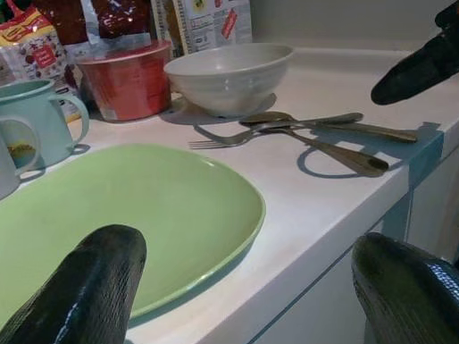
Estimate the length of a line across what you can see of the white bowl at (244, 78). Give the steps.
True span ≈ 12.2 cm
Endpoints: (178, 90), (285, 72)
Apparent span = √((285 − 178)² + (90 − 72)²) = 109 px
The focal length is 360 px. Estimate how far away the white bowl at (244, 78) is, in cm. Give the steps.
Distance = focal length × true span ÷ apparent span = 360 × 12.2 ÷ 109 = 40.3 cm
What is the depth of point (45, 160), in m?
0.384
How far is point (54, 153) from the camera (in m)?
0.390
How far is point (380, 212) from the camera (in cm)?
29.8
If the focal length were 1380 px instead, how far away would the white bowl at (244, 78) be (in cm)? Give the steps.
Distance = focal length × true span ÷ apparent span = 1380 × 12.2 ÷ 109 = 154.5 cm
